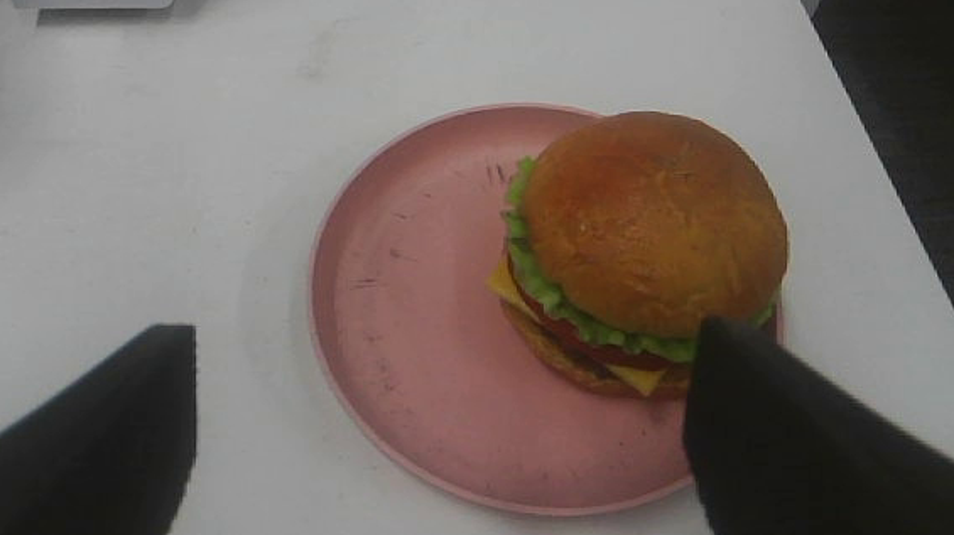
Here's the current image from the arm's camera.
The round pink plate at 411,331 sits 37.5 centimetres from the camera.
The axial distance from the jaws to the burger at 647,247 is 16.5 centimetres.
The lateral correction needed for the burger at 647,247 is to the right.
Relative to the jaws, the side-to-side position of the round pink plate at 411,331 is 1.0 centimetres left.
